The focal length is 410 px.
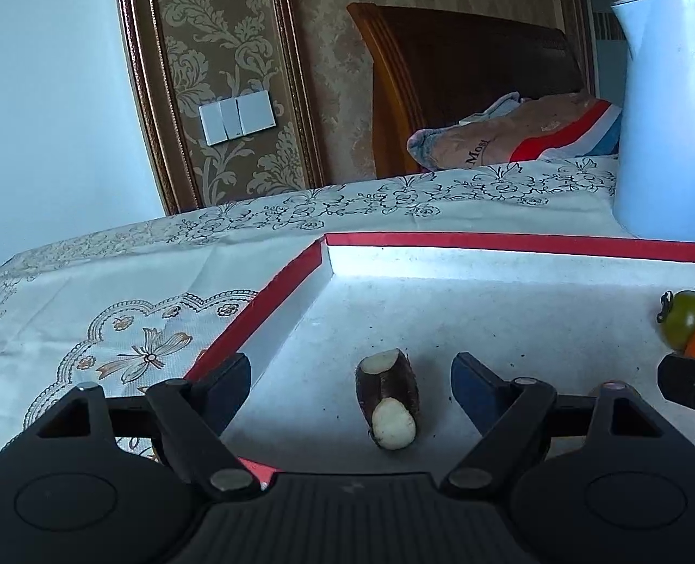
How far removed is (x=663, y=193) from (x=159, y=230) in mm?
580

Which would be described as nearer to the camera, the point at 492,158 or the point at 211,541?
the point at 211,541

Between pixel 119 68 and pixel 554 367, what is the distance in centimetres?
85.8

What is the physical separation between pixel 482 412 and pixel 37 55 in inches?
36.46

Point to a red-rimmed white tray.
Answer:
(518,244)

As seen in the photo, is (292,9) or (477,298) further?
(292,9)

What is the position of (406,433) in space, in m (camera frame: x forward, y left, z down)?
(0.160, -0.024, 0.063)

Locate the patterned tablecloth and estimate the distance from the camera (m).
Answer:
[84, 334], 0.303 m

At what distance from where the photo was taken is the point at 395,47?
100.9 centimetres

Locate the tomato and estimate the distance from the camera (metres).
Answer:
(687, 314), 0.163 metres

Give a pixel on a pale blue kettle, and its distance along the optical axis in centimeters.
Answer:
(687, 118), 22.3 centimeters

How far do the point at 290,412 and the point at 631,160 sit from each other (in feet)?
1.132

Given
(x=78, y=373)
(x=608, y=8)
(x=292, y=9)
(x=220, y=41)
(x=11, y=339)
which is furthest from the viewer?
(x=608, y=8)

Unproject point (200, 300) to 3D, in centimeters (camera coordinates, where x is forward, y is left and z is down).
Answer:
(32.7, 12.3, 1.7)

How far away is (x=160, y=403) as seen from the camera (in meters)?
0.085

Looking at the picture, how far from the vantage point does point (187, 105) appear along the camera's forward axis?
74.4 centimetres

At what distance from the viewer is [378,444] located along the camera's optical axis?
0.167 m

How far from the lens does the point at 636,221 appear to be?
0.982 feet

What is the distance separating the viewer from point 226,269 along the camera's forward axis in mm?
367

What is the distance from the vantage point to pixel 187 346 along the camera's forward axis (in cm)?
27.2

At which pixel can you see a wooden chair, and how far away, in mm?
(464, 80), 1215 mm

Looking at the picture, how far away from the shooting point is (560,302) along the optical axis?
240mm
